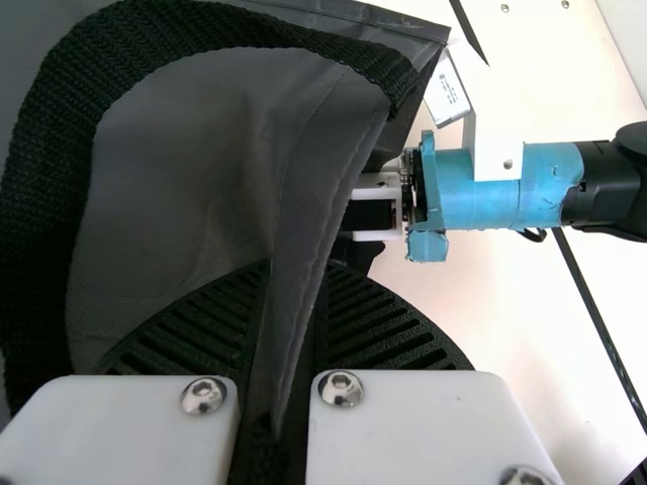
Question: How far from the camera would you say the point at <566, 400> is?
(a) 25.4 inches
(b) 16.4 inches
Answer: b

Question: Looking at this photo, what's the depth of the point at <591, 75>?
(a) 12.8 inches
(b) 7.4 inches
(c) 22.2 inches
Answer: c

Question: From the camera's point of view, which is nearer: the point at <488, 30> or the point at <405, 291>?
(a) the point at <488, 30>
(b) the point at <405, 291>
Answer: b

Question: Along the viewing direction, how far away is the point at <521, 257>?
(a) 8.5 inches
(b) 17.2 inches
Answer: b

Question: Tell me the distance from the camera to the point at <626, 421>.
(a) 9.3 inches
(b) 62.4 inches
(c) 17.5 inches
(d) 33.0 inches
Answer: c

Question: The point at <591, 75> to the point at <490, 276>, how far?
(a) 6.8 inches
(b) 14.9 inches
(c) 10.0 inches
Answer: b

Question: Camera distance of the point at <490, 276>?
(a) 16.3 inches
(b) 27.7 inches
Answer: a

